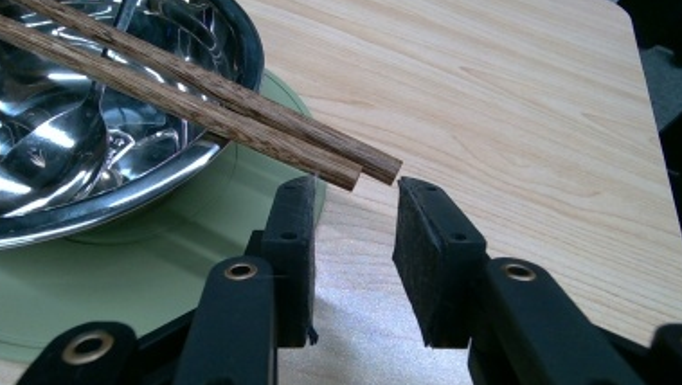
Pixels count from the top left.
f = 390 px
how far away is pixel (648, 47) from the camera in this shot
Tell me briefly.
The distance between the lens and pixel (648, 47) is 1774mm.
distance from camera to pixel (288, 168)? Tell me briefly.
The range from the camera to pixel (288, 168) is 167mm.
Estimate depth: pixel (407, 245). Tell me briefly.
The depth at pixel (407, 245) is 98mm.
